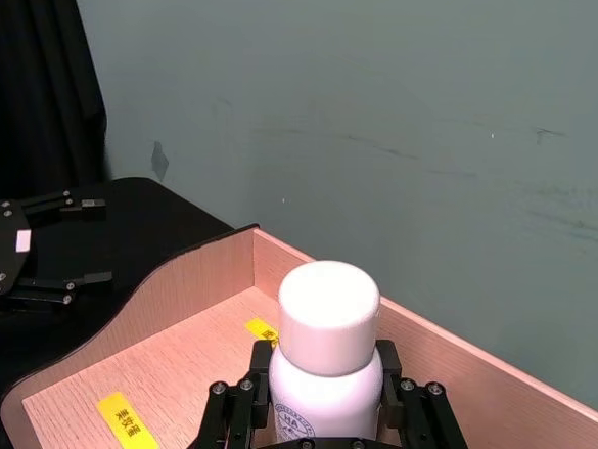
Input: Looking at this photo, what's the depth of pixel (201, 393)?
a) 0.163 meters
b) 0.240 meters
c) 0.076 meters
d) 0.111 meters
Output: b) 0.240 meters
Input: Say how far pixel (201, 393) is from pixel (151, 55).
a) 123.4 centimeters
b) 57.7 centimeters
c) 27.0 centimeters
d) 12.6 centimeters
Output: b) 57.7 centimeters
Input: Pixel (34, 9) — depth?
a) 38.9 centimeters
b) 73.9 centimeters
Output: b) 73.9 centimeters
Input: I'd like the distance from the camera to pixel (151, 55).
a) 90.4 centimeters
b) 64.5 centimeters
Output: b) 64.5 centimeters
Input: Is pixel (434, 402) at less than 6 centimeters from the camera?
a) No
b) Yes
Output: a) No
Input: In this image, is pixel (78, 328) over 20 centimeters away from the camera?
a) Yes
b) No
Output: a) Yes
